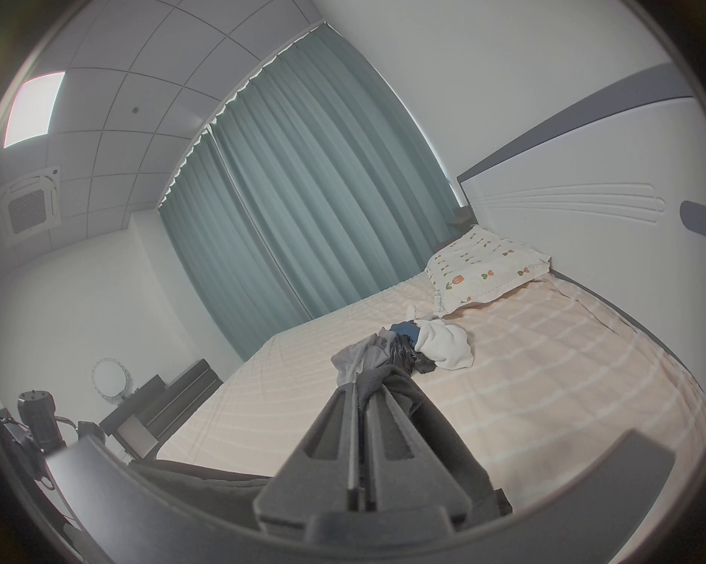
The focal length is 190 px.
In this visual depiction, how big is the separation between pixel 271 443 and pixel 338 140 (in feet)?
6.35

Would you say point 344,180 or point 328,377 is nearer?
point 328,377

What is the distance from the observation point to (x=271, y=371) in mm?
1056

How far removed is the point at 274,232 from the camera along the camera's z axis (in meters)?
1.82

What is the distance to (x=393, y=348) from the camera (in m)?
0.54

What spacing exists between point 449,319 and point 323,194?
1432 mm

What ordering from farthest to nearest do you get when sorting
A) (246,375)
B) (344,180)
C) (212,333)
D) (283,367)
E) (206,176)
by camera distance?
(212,333) > (206,176) > (344,180) > (246,375) > (283,367)

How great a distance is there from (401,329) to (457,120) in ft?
3.00

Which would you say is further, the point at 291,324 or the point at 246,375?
the point at 291,324

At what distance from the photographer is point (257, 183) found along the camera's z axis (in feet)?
5.51

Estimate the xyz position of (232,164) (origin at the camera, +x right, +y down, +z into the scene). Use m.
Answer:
(-1.266, -1.239, 1.667)

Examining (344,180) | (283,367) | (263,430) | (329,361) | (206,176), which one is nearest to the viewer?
(263,430)

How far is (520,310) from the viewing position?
0.47m

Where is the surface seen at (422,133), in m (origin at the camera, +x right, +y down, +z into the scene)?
(0.529, -1.149, 1.233)

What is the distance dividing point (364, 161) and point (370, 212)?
423 millimetres

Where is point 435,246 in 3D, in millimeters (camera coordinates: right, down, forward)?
(695, -302, 1562)

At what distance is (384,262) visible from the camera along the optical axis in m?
1.67

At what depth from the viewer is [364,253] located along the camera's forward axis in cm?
168.5

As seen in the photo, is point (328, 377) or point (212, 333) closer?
point (328, 377)

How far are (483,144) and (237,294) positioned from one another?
8.703 ft

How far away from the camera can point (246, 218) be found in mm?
1838

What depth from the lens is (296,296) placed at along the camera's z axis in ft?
6.55

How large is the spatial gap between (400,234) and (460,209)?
1.659ft
